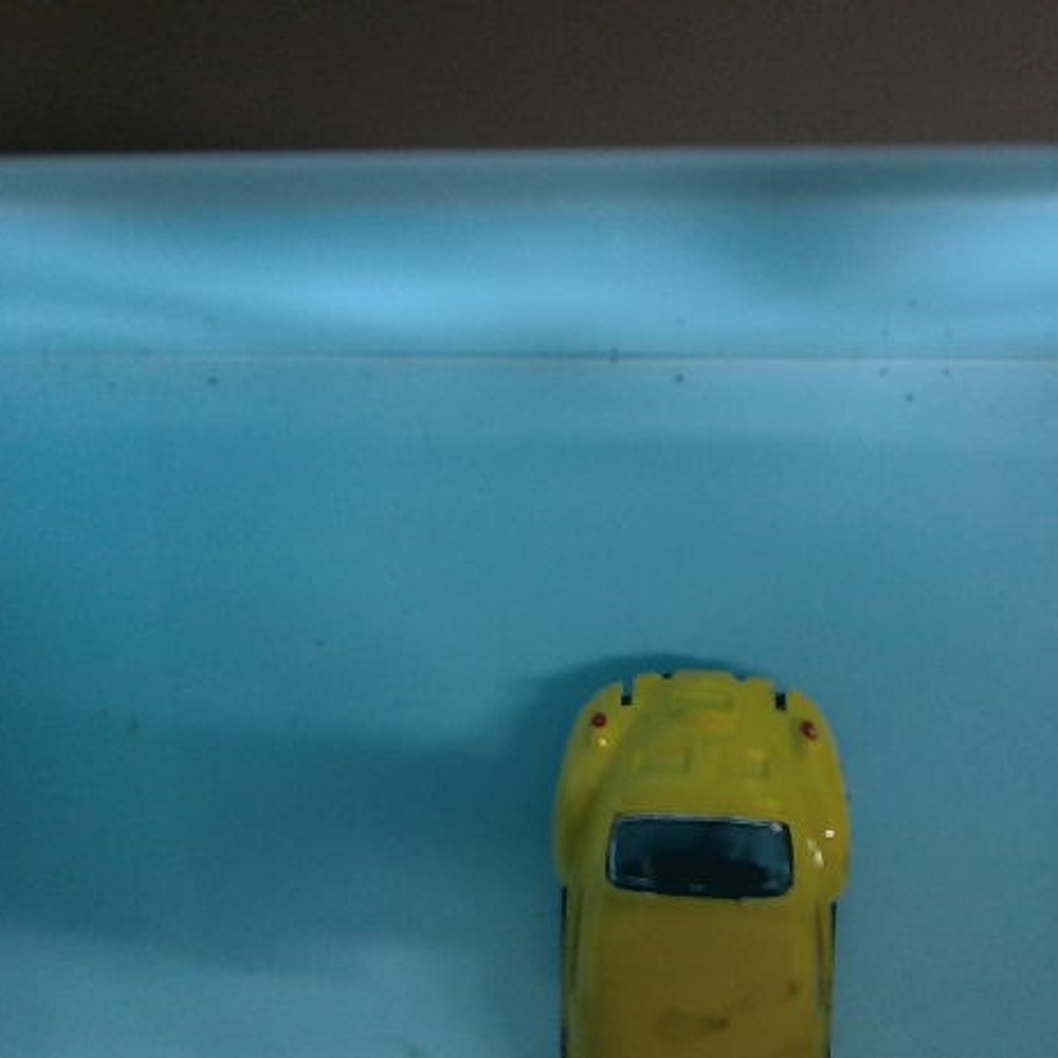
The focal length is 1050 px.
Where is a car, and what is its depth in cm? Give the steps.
Pixel: (701, 817)
Edge pixels: (560, 881), (845, 881)
Span in the image = 845 - 560 = 285 px
Actual span: about 4.2 cm
Distance = focal length * actual span / span in the image = 1050 * 4.2 / 285 = 15.5 cm
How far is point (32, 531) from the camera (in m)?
0.190
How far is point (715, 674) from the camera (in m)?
0.175
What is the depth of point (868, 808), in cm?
18.5
